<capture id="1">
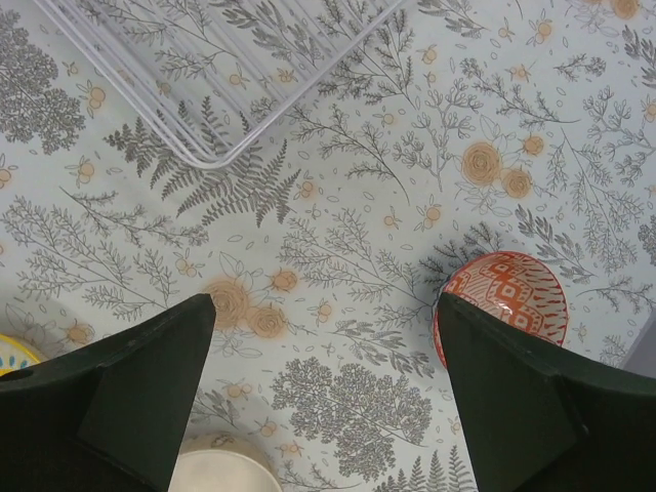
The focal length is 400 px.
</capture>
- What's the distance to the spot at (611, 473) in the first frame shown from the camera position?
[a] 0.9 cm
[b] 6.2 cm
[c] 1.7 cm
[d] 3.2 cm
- [b] 6.2 cm
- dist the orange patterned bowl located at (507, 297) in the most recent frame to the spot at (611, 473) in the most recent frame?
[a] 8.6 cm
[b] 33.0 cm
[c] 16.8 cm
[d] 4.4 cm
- [b] 33.0 cm
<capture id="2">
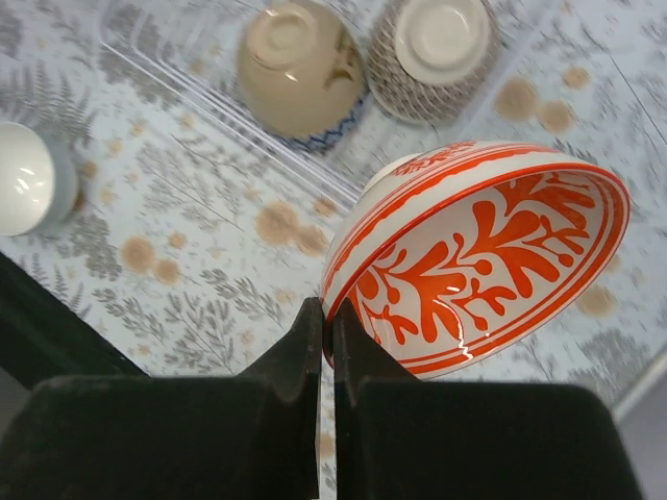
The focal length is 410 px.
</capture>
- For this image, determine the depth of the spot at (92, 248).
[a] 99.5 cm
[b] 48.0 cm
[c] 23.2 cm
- [b] 48.0 cm
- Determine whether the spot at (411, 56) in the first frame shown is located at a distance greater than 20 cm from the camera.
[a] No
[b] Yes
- [b] Yes
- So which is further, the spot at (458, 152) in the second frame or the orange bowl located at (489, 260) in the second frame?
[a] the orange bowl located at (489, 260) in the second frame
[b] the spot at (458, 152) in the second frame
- [a] the orange bowl located at (489, 260) in the second frame
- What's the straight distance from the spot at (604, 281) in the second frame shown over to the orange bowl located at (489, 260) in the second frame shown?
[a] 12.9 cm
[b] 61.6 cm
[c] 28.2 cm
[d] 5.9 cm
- [c] 28.2 cm
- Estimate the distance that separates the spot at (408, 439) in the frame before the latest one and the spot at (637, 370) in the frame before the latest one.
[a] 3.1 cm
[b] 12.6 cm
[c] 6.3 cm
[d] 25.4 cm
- [d] 25.4 cm
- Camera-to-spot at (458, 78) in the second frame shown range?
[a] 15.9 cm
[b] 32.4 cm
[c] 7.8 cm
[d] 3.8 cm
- [b] 32.4 cm
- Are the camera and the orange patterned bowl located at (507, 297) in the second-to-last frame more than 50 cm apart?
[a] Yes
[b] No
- [b] No
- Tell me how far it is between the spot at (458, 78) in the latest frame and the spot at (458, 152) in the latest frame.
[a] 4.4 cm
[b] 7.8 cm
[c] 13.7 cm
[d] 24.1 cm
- [d] 24.1 cm
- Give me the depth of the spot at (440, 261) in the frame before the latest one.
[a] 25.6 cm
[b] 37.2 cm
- [b] 37.2 cm
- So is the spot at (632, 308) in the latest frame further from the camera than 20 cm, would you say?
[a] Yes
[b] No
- [a] Yes
